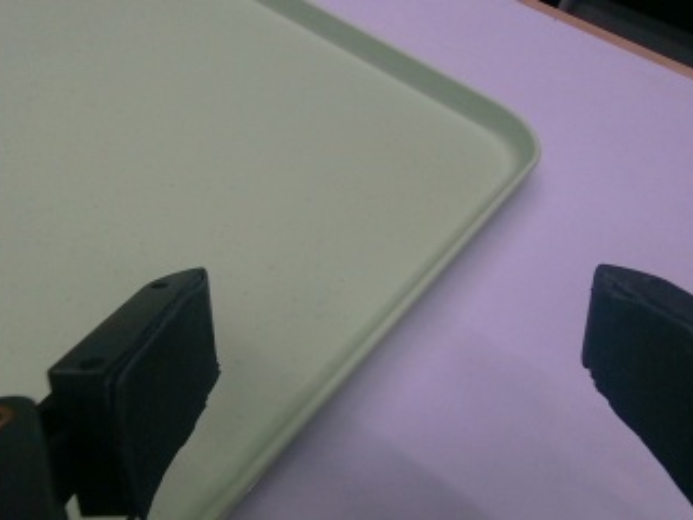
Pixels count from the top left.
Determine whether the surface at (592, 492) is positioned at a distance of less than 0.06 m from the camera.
Nope
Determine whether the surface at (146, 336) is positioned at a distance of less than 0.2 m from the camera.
Yep
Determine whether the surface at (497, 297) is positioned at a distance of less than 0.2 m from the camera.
Yep
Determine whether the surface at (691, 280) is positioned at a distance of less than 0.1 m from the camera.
Nope
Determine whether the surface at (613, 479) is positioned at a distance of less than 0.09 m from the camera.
Nope
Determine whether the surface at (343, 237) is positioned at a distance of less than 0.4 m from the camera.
Yep
